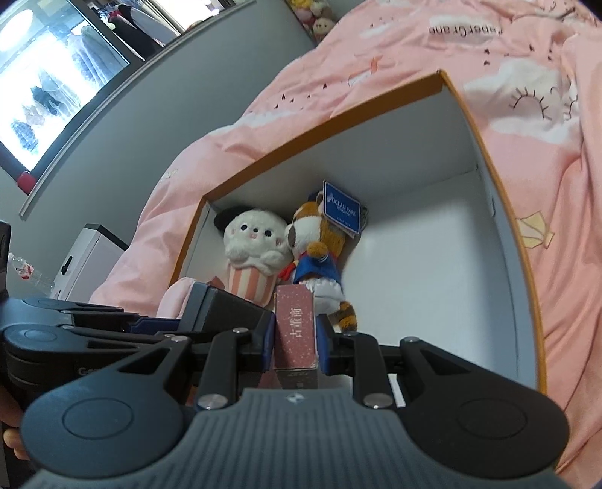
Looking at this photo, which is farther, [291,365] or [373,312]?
[373,312]

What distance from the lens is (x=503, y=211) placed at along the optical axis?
0.11 m

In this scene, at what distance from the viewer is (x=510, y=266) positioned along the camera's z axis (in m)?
0.15

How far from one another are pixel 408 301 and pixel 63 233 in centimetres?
142.8

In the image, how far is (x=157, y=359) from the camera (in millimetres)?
77

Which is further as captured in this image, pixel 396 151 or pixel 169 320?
pixel 396 151

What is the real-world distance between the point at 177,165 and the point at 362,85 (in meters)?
0.34

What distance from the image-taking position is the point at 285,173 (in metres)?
0.29

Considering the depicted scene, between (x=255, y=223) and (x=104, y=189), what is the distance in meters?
1.22

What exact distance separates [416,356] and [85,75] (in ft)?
7.08

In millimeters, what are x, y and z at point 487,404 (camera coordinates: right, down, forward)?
(44, 35, 48)

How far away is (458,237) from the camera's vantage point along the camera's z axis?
0.22 meters

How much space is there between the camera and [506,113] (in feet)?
0.78

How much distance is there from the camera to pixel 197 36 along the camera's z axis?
47.52 inches

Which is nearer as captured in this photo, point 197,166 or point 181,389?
point 181,389

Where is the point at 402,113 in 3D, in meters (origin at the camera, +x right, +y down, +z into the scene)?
(0.087, -0.115, 0.202)

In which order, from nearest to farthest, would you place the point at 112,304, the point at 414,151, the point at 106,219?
the point at 414,151 < the point at 112,304 < the point at 106,219

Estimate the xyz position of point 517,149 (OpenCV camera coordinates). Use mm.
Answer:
(235, -111, 218)

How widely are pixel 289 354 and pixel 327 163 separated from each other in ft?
0.65

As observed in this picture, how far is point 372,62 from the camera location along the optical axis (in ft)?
1.58

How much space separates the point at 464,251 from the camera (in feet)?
0.70

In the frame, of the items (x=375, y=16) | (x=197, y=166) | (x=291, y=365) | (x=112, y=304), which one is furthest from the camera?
(x=375, y=16)

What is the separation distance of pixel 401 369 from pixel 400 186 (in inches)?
9.18
